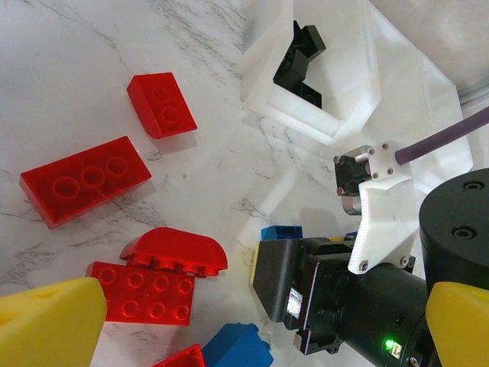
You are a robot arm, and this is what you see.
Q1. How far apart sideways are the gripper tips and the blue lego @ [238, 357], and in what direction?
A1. left by 0.7in

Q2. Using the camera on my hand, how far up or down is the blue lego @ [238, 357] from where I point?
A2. down by 4.7in

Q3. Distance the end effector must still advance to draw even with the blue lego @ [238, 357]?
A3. ~2.3in

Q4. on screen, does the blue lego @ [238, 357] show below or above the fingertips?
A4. below

